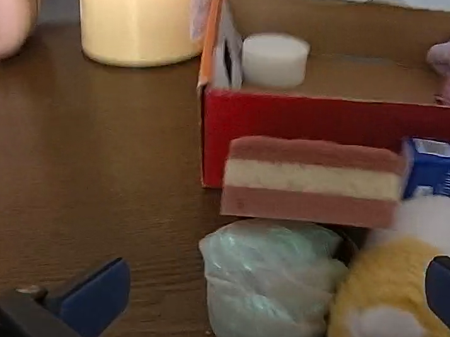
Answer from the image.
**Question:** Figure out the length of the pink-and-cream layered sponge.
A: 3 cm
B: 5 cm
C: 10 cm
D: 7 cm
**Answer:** D

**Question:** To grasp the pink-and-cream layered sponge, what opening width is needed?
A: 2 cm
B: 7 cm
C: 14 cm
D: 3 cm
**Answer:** D

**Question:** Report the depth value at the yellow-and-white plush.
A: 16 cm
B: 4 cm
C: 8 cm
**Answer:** A

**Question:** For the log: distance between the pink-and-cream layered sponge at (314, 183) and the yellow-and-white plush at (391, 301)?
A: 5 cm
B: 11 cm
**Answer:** A

